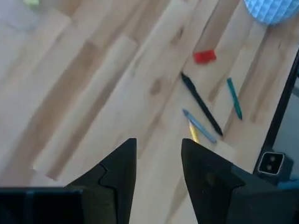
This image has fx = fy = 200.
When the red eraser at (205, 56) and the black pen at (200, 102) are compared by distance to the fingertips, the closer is the black pen.
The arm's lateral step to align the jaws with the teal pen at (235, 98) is eighteen centimetres to the right.
